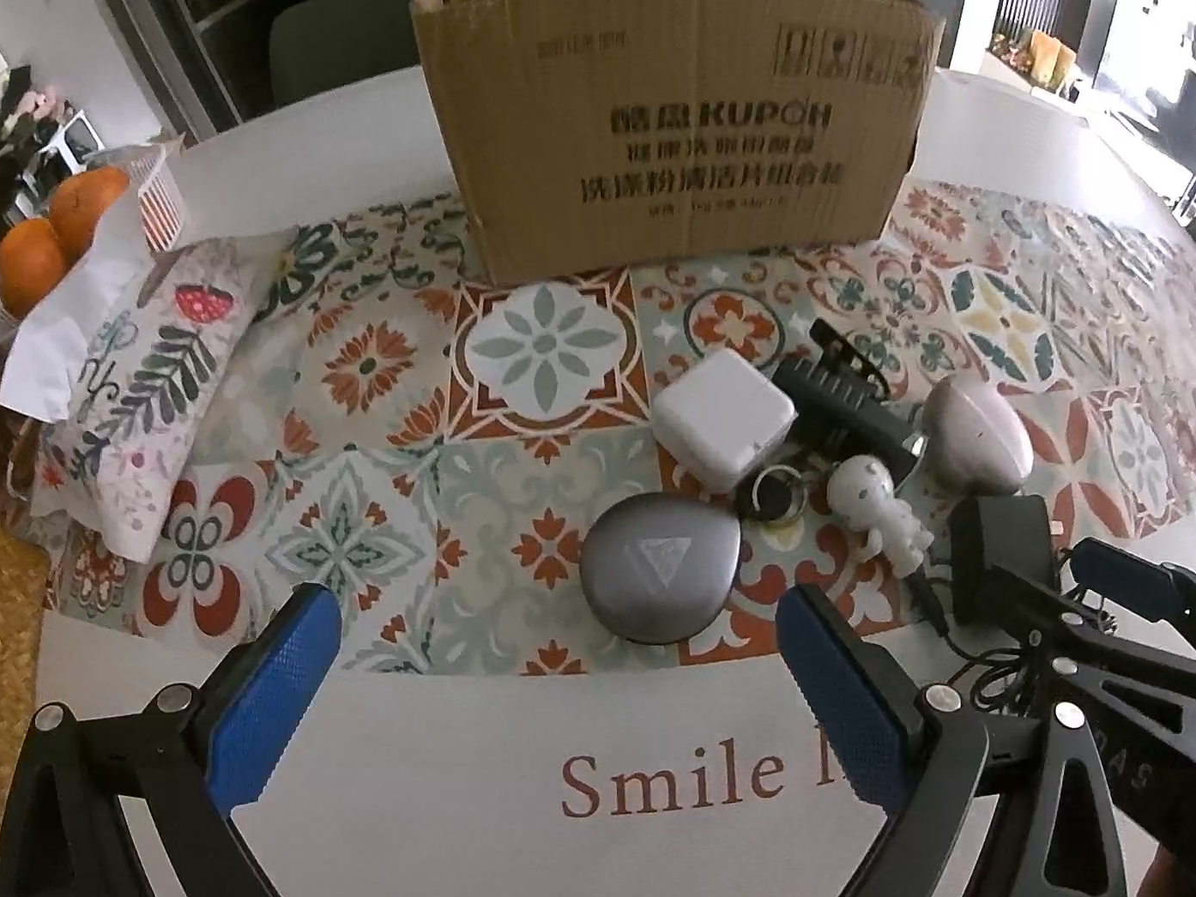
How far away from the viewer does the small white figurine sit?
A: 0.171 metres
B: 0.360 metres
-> A
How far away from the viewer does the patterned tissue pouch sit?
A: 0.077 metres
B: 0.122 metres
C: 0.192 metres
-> C
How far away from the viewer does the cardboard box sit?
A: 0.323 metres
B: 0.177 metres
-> B
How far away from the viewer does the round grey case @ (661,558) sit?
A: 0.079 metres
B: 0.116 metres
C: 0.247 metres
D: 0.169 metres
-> D
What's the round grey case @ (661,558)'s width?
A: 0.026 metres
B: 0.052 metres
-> B
